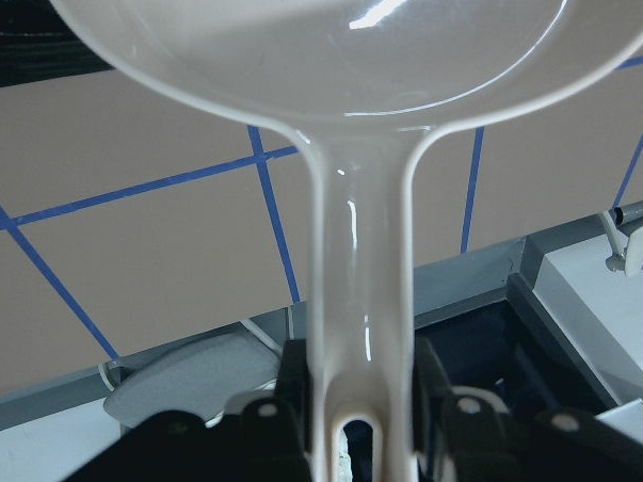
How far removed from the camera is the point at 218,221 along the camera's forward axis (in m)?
0.51

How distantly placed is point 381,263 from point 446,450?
0.06 m

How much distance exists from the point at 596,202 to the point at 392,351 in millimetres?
640

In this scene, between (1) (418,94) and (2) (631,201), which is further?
(2) (631,201)

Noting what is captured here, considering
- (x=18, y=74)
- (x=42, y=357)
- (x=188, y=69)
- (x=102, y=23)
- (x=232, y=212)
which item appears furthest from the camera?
(x=42, y=357)

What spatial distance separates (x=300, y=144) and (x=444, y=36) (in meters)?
0.09

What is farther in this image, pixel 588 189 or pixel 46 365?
pixel 588 189

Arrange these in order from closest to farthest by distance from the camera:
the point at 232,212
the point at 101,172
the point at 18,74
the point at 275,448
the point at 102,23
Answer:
1. the point at 275,448
2. the point at 102,23
3. the point at 18,74
4. the point at 101,172
5. the point at 232,212

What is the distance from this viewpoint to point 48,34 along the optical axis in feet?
0.88

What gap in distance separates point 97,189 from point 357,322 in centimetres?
37.4

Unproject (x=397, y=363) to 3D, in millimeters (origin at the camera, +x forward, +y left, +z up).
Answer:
(139, -21, -34)

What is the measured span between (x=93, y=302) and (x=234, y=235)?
169mm

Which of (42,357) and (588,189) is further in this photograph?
(588,189)

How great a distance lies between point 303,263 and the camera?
59.0 centimetres

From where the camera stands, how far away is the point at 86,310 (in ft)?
1.78

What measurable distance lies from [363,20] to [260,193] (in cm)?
31.5

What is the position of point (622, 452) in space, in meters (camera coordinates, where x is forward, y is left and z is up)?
(0.091, -0.055, -0.039)

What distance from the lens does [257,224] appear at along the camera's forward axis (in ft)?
1.73

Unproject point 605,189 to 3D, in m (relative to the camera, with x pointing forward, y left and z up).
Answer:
(0.655, -0.373, 0.068)

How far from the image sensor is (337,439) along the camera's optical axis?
14.0 cm

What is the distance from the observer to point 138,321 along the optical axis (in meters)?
0.57

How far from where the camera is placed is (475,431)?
0.10 metres

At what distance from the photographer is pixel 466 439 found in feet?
0.30
